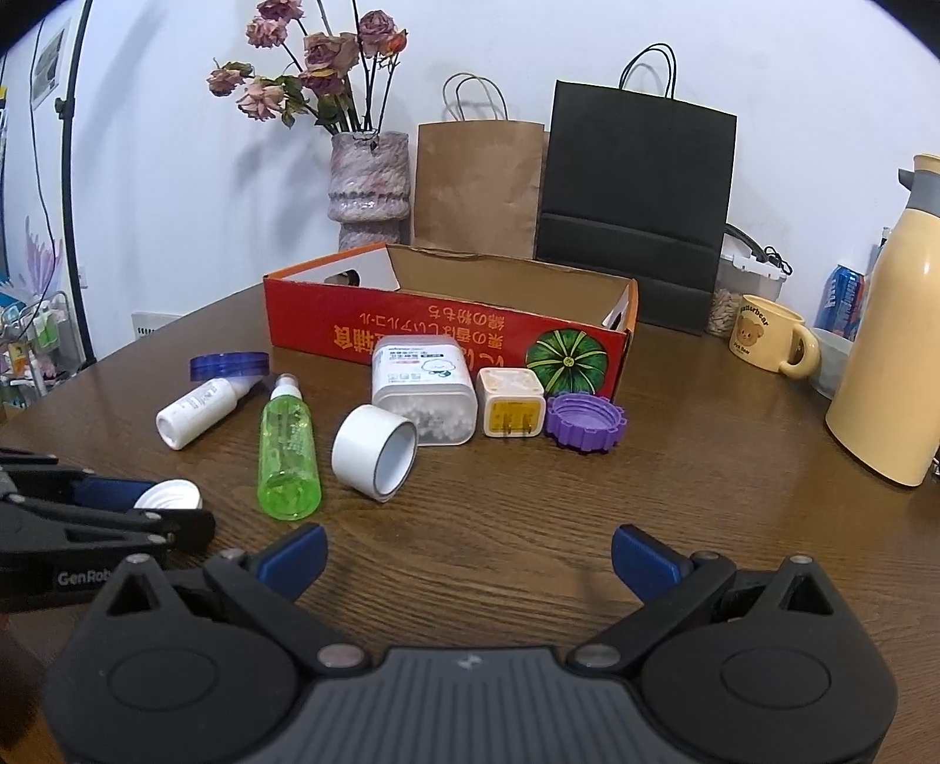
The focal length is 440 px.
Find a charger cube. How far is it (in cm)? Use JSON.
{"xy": [510, 403], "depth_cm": 27.2}
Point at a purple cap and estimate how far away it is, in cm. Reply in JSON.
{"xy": [585, 422], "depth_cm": 27.3}
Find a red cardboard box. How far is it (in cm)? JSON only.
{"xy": [412, 329], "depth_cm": 33.2}
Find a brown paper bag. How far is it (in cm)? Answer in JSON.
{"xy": [476, 183], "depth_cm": 58.1}
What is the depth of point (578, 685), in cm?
4.9
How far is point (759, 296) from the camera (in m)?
0.50
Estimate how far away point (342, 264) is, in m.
0.47
